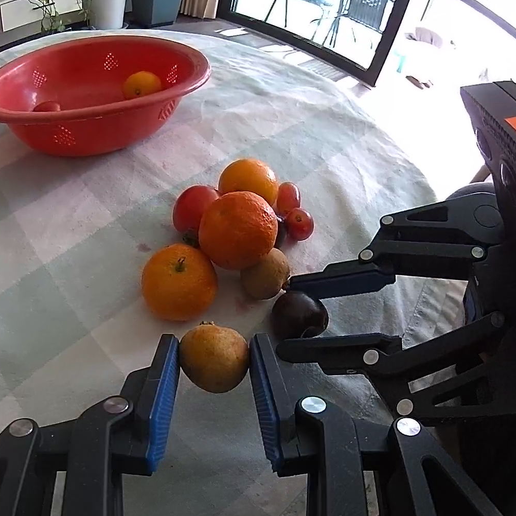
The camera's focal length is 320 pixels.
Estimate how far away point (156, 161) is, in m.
0.232
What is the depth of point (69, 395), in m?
0.131
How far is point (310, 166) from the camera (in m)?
0.258
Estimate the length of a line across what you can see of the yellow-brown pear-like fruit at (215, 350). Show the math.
Physical size ≈ 2.6 cm
Endpoints: (202, 389), (224, 326)
Size in the image = sqrt((224 - 202)^2 + (389 - 326)^2) = 67 px
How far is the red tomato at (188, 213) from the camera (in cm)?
18.7
